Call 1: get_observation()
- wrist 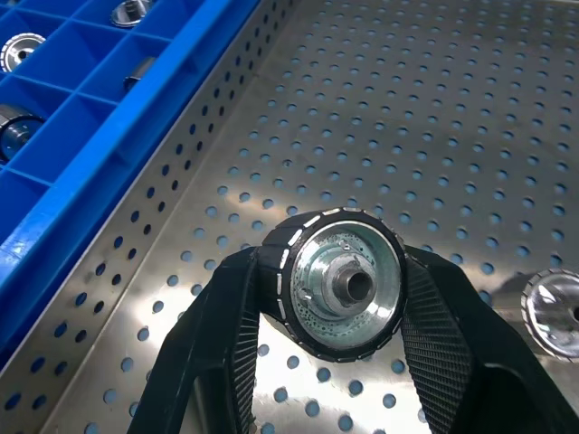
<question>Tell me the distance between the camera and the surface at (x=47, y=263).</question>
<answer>It's 15.4 cm away.</answer>
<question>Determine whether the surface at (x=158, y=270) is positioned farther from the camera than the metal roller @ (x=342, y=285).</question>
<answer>yep</answer>
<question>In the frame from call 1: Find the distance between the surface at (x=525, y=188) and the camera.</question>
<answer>I'd say 21.6 cm.</answer>
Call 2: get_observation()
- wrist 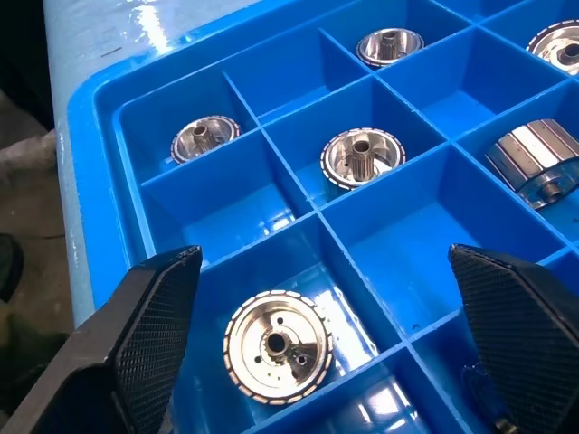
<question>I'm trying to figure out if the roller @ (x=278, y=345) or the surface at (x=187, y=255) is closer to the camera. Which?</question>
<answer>The nearer one is the surface at (x=187, y=255).</answer>
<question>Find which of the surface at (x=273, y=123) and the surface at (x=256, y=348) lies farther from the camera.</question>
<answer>The surface at (x=273, y=123) sits farther back.</answer>
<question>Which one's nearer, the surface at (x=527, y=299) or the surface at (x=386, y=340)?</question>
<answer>The surface at (x=527, y=299) sits closer.</answer>
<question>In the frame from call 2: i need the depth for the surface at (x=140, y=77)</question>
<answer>About 16.9 cm.</answer>
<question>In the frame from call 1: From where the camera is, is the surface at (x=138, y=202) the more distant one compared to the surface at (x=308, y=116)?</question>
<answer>nope</answer>
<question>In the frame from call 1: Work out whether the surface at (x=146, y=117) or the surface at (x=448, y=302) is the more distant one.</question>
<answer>The surface at (x=146, y=117).</answer>
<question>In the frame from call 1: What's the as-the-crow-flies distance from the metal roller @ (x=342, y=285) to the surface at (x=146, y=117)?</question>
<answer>Approximately 15.1 cm.</answer>
